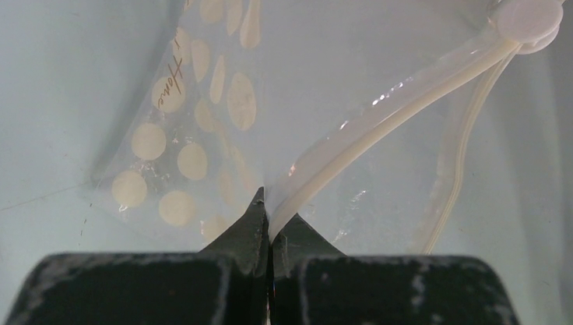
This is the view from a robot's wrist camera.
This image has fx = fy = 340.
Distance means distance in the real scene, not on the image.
The direct distance between the spot at pixel (x=203, y=48) and the spot at pixel (x=534, y=113) works out to 36.8 centimetres.
The spot at pixel (x=1, y=23) appears at a camera distance of 25.7 centimetres.
The spot at pixel (x=203, y=48) is at a depth of 29.6 centimetres.
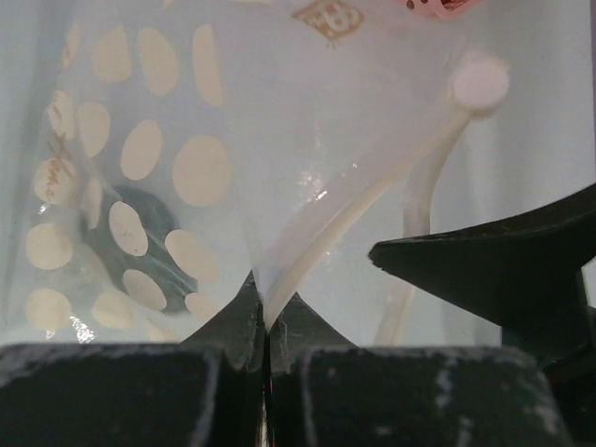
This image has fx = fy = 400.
The direct distance between the spot at pixel (x=281, y=34) and the spot at pixel (x=70, y=233) works out to 22.6 centimetres.
The spot at pixel (x=70, y=233) appears at a camera distance of 26.6 centimetres.
The spot at pixel (x=183, y=318) is at a depth of 30.9 centimetres.
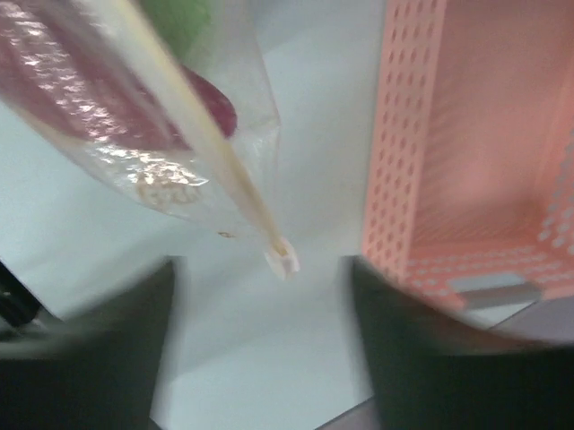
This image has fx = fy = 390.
The direct distance between the spot at pixel (x=235, y=65) and the spot at pixel (x=521, y=158) works out to 28.8 centimetres.
The spot at pixel (x=235, y=65) appears at a camera distance of 28.3 centimetres.
The spot at pixel (x=425, y=270) is at a depth of 36.2 centimetres.
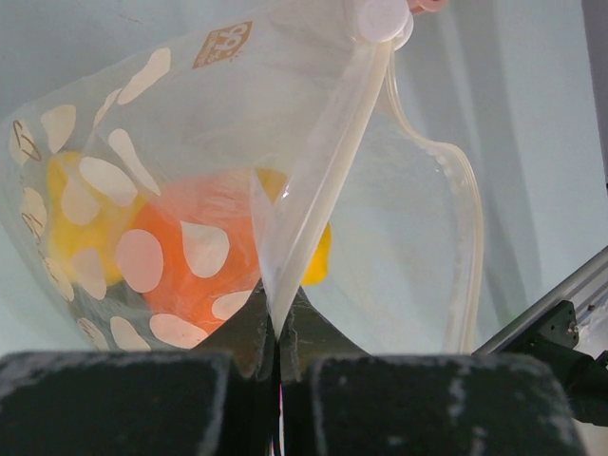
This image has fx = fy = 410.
The direct distance between the spot at pixel (x=145, y=36) and the spot at pixel (x=297, y=323) works out to 26.6 centimetres.
The spot at pixel (x=431, y=245) appears at a camera distance of 43.8 centimetres.
The spot at pixel (x=284, y=303) is at a depth of 10.9 centimetres.
